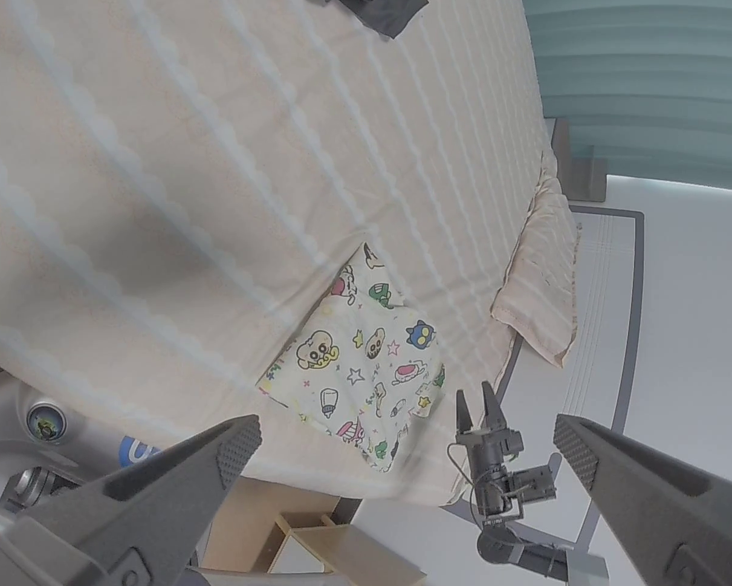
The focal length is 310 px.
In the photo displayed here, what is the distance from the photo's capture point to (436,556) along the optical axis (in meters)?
0.891

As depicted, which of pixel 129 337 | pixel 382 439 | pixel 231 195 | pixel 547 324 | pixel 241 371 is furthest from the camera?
pixel 547 324

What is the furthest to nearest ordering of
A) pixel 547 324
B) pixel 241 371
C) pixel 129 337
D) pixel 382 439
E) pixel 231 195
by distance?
pixel 547 324
pixel 382 439
pixel 241 371
pixel 231 195
pixel 129 337

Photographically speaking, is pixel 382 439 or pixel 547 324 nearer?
pixel 382 439

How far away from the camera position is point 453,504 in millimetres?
919

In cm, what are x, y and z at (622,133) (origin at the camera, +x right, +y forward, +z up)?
(131.0, 116.5, 81.5)

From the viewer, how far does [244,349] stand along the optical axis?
30.3 centimetres

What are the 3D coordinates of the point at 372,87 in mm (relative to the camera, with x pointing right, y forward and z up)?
(2, 351, 260)

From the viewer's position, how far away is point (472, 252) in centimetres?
66.6

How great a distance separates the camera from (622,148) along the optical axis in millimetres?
1231

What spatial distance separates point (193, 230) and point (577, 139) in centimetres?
190.2

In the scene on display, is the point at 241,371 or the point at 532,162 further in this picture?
the point at 532,162

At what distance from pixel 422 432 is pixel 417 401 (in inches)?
6.46

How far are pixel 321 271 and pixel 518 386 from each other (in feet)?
3.186

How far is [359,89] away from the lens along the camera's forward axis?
0.338 metres

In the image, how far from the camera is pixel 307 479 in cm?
40.9

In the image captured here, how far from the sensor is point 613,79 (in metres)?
0.947

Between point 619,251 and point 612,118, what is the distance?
0.720 m

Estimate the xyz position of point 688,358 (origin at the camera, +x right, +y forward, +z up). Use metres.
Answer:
(1.129, 0.754, -0.260)

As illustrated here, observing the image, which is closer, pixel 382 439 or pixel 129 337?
pixel 129 337

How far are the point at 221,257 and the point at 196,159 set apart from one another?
8.6 centimetres

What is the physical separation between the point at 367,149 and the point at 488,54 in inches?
20.49

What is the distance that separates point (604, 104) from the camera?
3.576 ft
